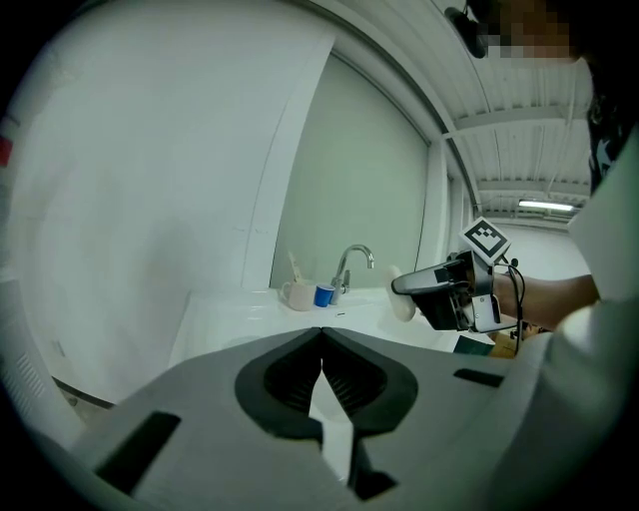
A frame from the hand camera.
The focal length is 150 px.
Input: what is distance of pixel (431, 162) to the camera
Use cm. Reply in plain English.
Output: I'd say 143.3 centimeters.
Input: In this picture, how far from the camera is pixel (347, 342), in cm? Reply in plain English.
Output: Pixel (347, 342) sits about 8.2 centimeters away.
Input: If I'm looking through this camera, how far away is pixel (298, 305), in cm? Reply in plain English.
Output: It's 47.7 centimeters away.
Input: Pixel (232, 283) is how far from the camera, in cm? Reply in plain English.
Output: It's 43.7 centimeters away.
